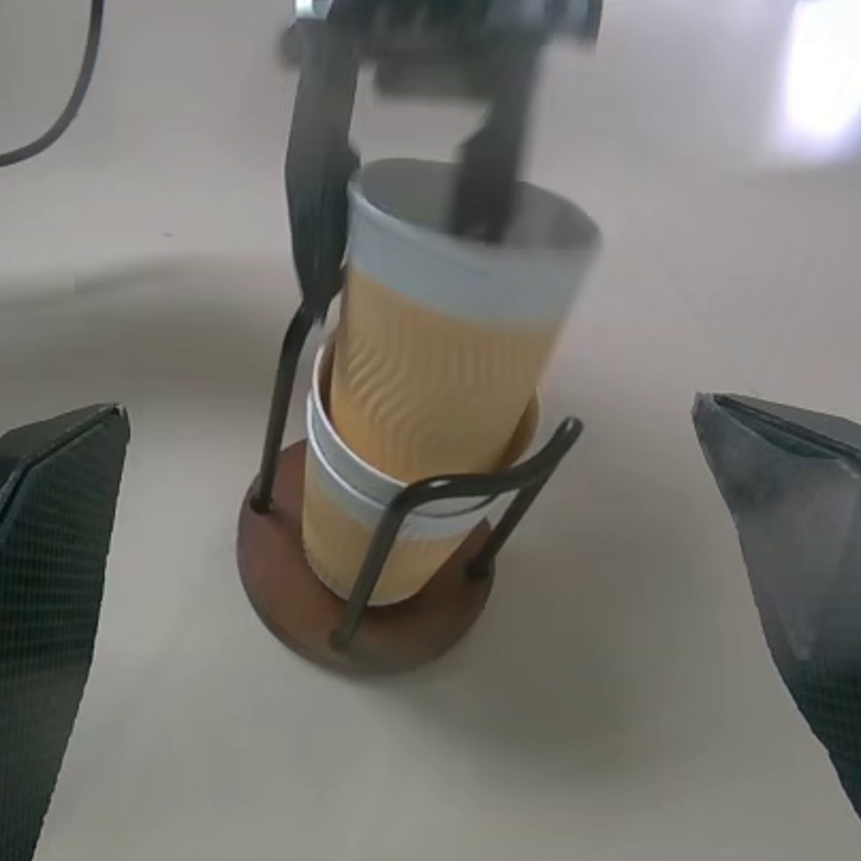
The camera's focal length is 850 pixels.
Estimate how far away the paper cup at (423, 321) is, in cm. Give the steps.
Physical size ≈ 5.7 cm
Edge pixels: (342, 301), (549, 353)
Size in the image = √((549 - 342)² + (353 - 301)²) = 213 px
Depth = focal length · physical size / size in the image = 850 · 5.7 / 213 = 22.7 cm
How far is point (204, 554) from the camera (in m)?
0.328
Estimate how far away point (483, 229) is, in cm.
21.2
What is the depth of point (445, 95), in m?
0.220
